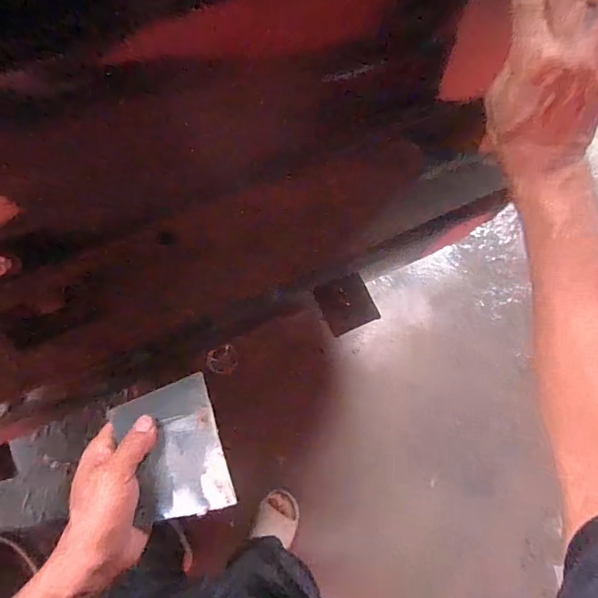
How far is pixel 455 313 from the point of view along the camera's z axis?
4.749 ft

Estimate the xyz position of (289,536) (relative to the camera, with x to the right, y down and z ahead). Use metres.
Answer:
(-0.025, 0.647, 1.241)

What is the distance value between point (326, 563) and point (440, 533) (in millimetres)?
359

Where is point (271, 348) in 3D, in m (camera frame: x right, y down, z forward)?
(-0.086, 0.154, 1.408)

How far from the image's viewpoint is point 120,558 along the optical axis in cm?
36.7

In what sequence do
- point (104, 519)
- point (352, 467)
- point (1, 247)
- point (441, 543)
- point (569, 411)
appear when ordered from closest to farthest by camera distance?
point (569, 411) → point (104, 519) → point (1, 247) → point (441, 543) → point (352, 467)

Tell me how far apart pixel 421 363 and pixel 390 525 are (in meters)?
0.492

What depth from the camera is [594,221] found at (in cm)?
32.9

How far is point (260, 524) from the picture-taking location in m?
1.269

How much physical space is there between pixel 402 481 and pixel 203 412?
1115mm

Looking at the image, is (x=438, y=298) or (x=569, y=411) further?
(x=438, y=298)

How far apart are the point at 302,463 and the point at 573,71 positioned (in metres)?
1.331

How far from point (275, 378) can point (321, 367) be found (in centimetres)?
15.0

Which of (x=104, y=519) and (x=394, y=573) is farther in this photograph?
(x=394, y=573)

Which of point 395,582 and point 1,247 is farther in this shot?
point 395,582

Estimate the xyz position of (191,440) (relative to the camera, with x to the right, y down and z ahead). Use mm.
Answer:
(-99, 129, 417)

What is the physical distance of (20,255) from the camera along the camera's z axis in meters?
0.663

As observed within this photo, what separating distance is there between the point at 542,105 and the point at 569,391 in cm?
20.0

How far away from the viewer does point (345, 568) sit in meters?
1.365

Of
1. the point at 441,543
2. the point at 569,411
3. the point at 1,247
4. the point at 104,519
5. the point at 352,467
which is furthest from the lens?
the point at 352,467

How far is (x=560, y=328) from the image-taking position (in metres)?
0.322

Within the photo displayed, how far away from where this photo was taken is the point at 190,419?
1.401ft

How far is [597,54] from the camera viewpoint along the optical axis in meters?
0.311
